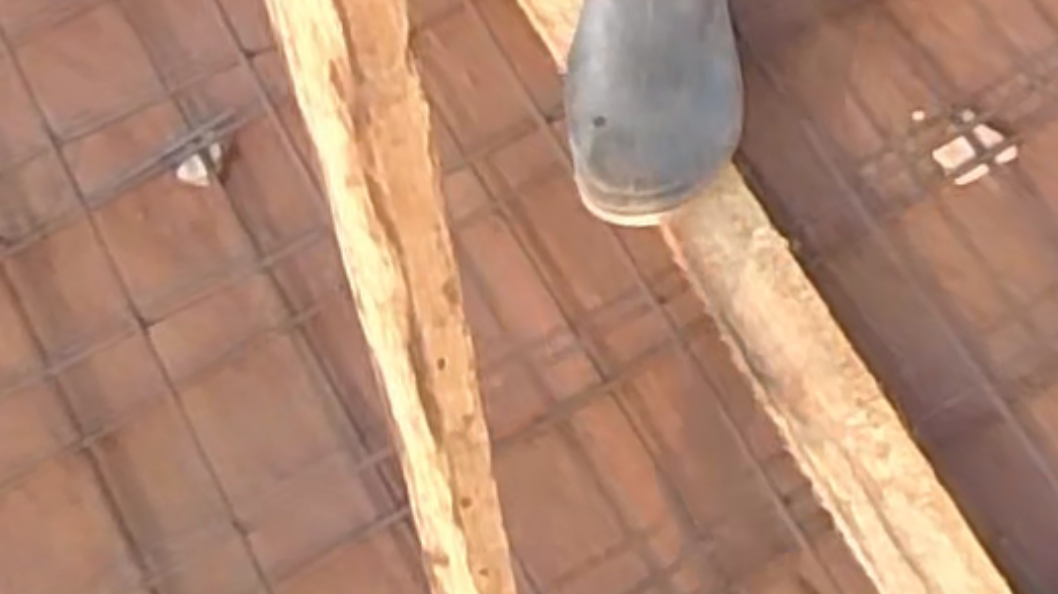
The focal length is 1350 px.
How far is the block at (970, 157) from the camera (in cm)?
95.3
